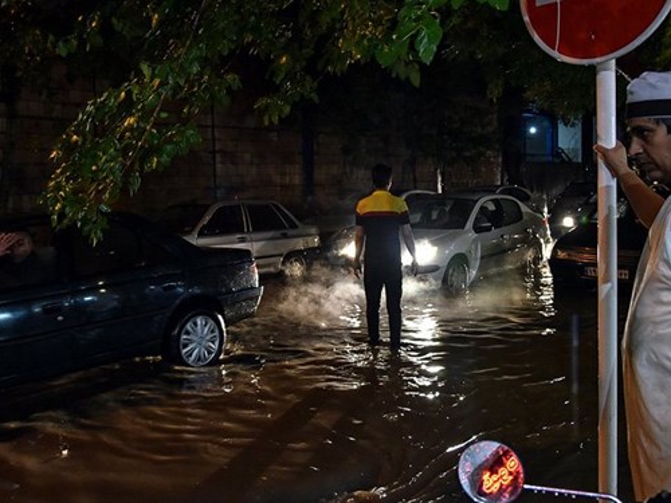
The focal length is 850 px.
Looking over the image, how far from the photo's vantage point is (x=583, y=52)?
321 cm

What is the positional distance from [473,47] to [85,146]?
7.81 metres

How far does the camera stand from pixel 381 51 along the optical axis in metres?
3.55

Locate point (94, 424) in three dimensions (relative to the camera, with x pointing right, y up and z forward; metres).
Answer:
(-1.80, -1.29, 6.29)

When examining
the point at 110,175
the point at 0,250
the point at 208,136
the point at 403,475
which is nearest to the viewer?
the point at 110,175

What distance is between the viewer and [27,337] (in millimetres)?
6305

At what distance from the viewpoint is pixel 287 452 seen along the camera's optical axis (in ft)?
18.6

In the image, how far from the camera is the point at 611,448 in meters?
3.11

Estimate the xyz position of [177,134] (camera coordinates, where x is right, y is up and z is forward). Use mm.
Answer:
(-738, 546, 3953)

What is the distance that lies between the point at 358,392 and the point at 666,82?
16.0ft

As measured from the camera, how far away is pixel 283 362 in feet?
26.8

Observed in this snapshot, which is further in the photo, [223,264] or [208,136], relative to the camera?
[208,136]

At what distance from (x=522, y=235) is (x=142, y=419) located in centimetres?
875

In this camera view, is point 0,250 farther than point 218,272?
No

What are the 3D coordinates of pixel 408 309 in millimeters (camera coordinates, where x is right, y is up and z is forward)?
(960, -758, 11139)

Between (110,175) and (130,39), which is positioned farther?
(130,39)

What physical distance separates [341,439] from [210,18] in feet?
10.2

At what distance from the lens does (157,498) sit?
4.91 metres

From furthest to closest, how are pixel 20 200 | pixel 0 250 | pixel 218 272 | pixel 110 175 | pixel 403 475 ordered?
pixel 20 200 → pixel 218 272 → pixel 0 250 → pixel 403 475 → pixel 110 175

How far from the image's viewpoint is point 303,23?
490cm

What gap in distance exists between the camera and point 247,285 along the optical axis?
8504 mm

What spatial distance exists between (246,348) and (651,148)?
6666 mm

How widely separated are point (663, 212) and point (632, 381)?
0.53 m
